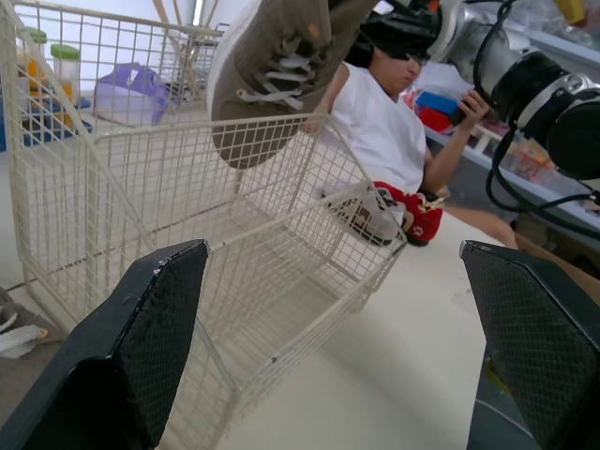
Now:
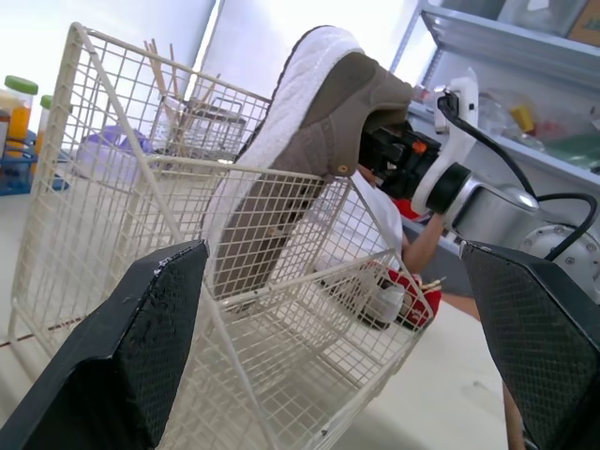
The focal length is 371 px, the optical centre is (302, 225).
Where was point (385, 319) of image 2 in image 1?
[386, 235]
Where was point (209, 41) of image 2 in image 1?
out of view
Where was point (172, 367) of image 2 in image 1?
on the gripper
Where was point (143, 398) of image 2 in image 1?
on the gripper
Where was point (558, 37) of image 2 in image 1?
out of view
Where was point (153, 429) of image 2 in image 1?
on the gripper
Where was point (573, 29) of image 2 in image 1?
out of view
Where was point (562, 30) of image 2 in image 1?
out of view
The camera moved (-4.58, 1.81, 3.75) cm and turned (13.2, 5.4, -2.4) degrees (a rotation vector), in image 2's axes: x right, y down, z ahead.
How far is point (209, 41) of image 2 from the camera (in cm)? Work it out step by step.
In image 1: out of view, so can't triangulate
Depth ≈ 100.4 cm
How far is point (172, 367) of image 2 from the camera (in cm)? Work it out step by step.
In image 1: it moves with the camera, so can't triangulate
Depth ≈ 7.6 cm
